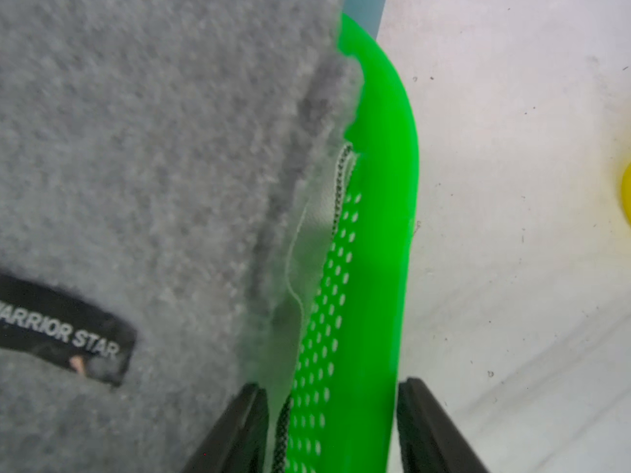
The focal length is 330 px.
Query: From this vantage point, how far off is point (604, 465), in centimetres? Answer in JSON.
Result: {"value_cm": 18.7}
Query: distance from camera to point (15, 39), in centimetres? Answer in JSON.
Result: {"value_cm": 10.2}
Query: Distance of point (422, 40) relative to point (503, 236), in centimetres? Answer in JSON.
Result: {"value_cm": 14.9}
